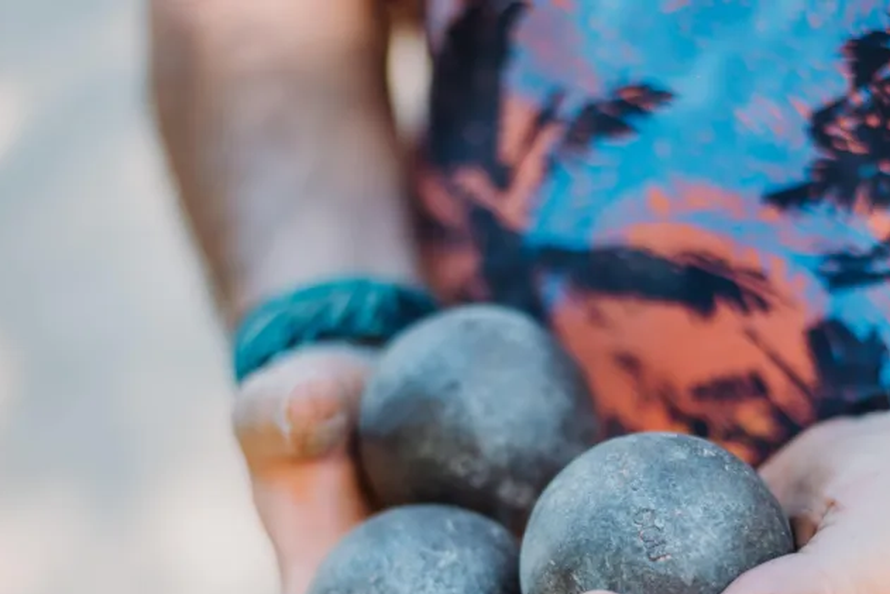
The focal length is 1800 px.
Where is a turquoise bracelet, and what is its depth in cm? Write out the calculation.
Position in the image: (327, 319)
Endpoints: (233, 342), (429, 295)
Size in the image = √((429 - 233)² + (342 - 295)²) = 202 px
Real size ≈ 6.9 cm
Distance from the camera = focal length · real size / size in the image = 1800 · 6.9 / 202 = 61.5 cm
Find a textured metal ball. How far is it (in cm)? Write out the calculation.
Position in the image: (649, 529)
Endpoints: (522, 555), (779, 507)
Size in the image = √((779 - 522)² + (555 - 507)²) = 261 px
Real size ≈ 7.1 cm
Distance from the camera = focal length · real size / size in the image = 1800 · 7.1 / 261 = 49.0 cm
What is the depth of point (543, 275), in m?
0.589
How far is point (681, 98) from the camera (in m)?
0.537
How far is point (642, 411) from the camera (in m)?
0.589
